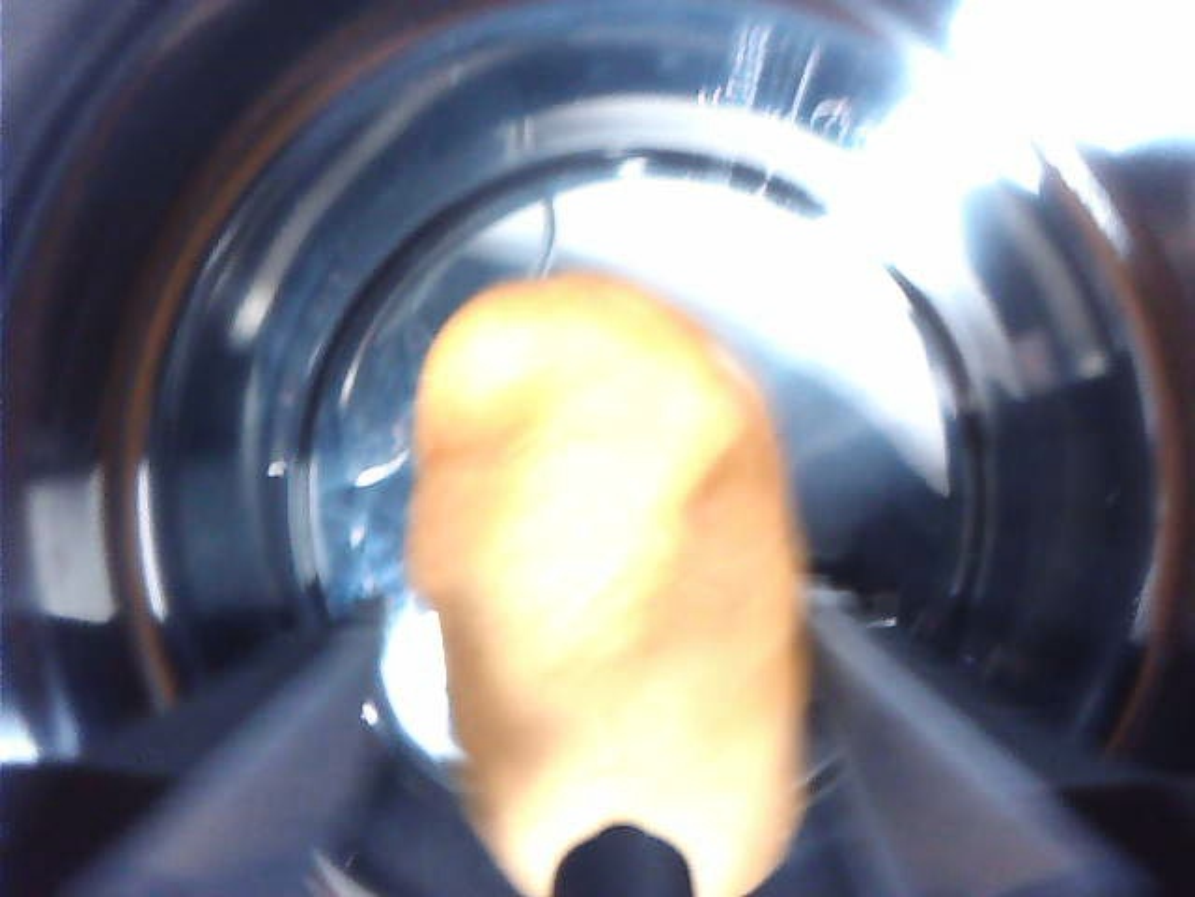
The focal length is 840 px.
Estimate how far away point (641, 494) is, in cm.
9.8
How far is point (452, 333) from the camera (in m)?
0.11
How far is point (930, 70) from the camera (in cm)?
11.7
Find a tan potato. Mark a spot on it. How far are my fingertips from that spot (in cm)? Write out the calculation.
Where the fingertips would meet: pixel (611, 608), depth ~ 13.4 cm
Tan potato: pixel (604, 552), depth ~ 9.6 cm
Forward = object depth - fingertip depth = 9.6 - 13.4 = -3.8 cm
Right of the fingertips ~ -0.1 cm
Down from the fingertips ~ -1.4 cm
Distance = sqrt(forward**2 + right**2 + down**2) = sqrt((-3.8)**2 + (-0.1)**2 + (-1.4)**2) = 4.1 cm
